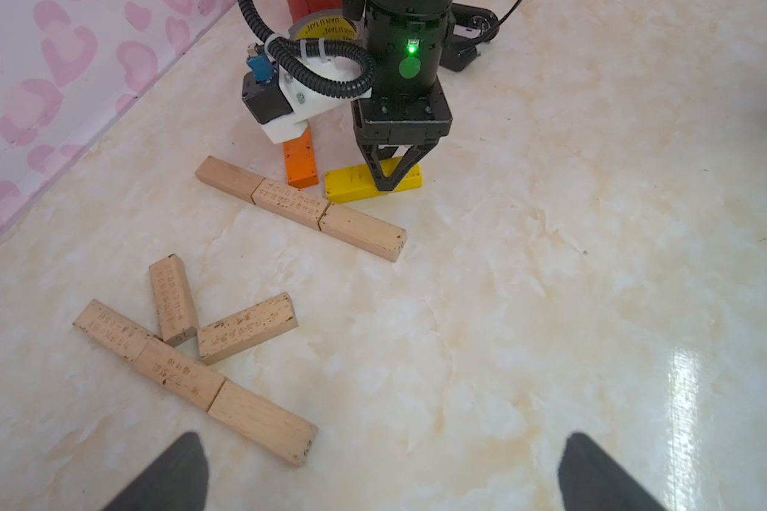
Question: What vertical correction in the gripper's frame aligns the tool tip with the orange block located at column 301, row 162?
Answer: down 0.049 m

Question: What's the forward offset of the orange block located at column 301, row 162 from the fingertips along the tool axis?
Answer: 0.324 m

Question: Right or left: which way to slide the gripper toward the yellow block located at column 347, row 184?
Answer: left

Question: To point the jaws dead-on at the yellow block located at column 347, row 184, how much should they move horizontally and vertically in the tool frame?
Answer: left 0.033 m and down 0.058 m

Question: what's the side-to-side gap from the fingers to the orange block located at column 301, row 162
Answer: left 0.080 m

